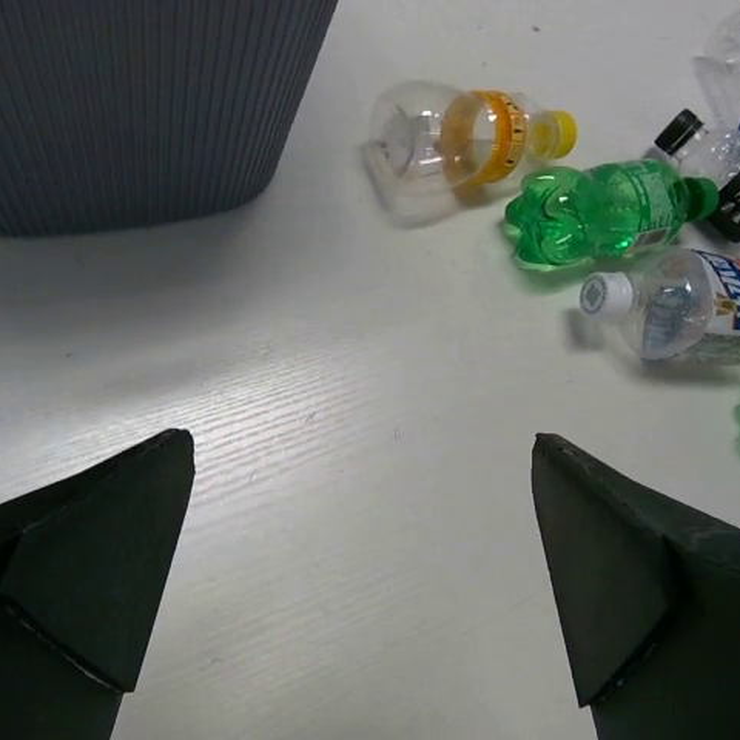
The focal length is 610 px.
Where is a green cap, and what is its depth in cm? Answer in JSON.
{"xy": [703, 191], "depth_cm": 42.0}
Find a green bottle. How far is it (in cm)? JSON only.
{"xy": [620, 208], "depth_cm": 37.6}
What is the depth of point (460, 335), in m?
0.370
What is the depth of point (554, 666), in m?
0.318
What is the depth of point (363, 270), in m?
0.363
